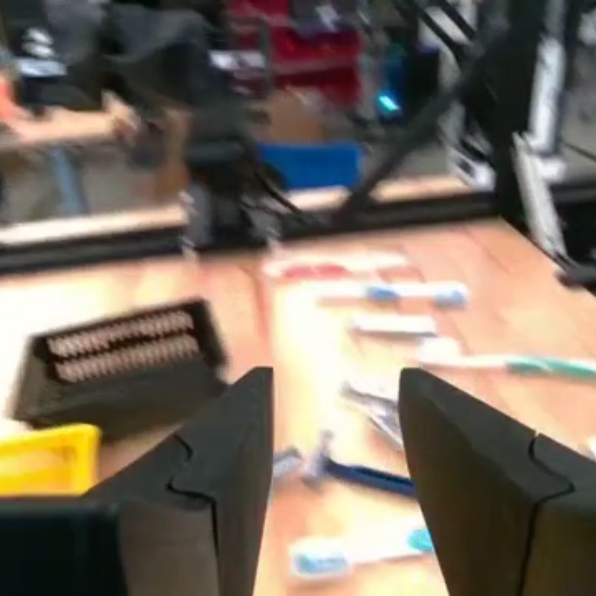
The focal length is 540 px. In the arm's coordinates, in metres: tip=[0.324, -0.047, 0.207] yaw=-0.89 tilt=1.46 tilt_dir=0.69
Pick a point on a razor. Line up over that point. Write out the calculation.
Razor: at (335, 469)
Where the gripper would land: below the picture
Offset right in the picture: about 0.005 m
Offset up in the picture: about 0.188 m
Picture right, in the arm's axes = (cos(yaw), sin(yaw)) = (cos(-0.89), sin(-0.89)) = (0.629, -0.777)
Picture up, in the arm's axes = (-sin(yaw), cos(yaw)) = (0.777, 0.629)
Move = offset right * picture right + offset up * picture up = 0.005 * (0.629, -0.777) + 0.188 * (0.777, 0.629) = (0.149, 0.114) m
Goal = tip + move = (0.324, -0.047) + (0.149, 0.114) = (0.473, 0.067) m
Distance to move = sqrt(0.149^2 + 0.114^2) = 0.188 m
Lined up before the move (within 0.02 m)? 0.188 >= 0.02, so no
